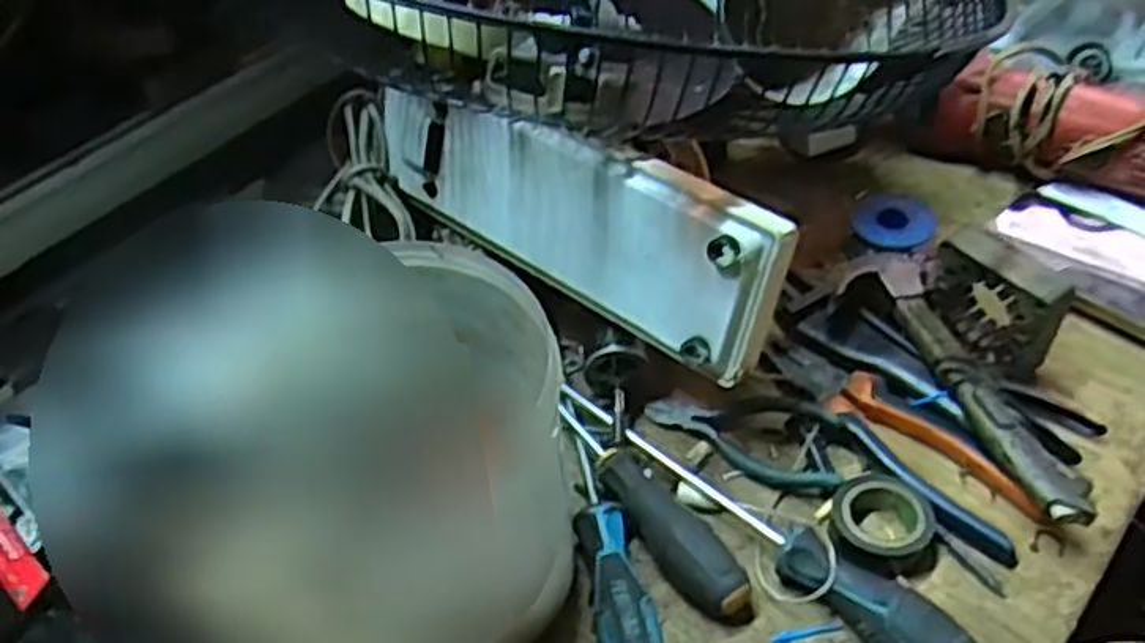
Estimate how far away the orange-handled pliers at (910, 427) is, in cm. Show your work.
Edges: (768, 350), (1066, 545)
True size parallel to the image plane ≈ 20.3 cm
Apparent size = √((1066 − 768)² + (545 − 350)²) = 356 px
Focal length ≈ 990 px
Depth = focal length × true size ÷ apparent size = 990 × 20.3 ÷ 356 = 56.5 cm
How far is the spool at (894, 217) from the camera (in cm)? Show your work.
Edges: (851, 222), (937, 222)
True size parallel to the image plane ≈ 5.8 cm
Apparent size = 937 − 851 = 86 px
Depth = focal length × true size ÷ apparent size = 990 × 5.8 ÷ 86 = 66.8 cm
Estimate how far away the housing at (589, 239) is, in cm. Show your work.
Edges: (383, 117), (774, 312)
True size parallel to the image plane ≈ 25.4 cm
Apparent size = √((774 − 383)² + (312 − 117)²) = 437 px
Depth = focal length × true size ÷ apparent size = 990 × 25.4 ÷ 437 = 57.5 cm
